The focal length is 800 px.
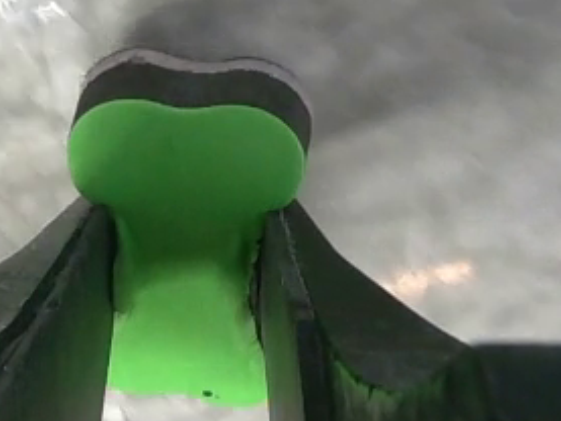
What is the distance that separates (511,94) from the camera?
0.516ft

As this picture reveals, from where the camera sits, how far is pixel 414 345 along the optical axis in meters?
0.079

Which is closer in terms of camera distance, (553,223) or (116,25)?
(116,25)

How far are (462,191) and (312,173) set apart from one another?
0.033 metres

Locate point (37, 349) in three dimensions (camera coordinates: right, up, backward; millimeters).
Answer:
(-23, -13, -76)

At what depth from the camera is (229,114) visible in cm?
12.2

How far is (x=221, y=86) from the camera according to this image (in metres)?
0.126

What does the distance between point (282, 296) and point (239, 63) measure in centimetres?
5.9

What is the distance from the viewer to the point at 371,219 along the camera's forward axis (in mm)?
178

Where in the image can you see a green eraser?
(185, 231)

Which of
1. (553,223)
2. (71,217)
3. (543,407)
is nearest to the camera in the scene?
(543,407)

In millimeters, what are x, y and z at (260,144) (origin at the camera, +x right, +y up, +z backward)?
(-3, 10, -125)

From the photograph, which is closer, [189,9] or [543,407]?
[543,407]

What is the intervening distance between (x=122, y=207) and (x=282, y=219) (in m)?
0.026

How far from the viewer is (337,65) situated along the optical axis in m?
0.149

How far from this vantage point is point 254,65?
14.3cm

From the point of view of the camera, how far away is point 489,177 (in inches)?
6.75

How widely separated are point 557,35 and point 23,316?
110 millimetres
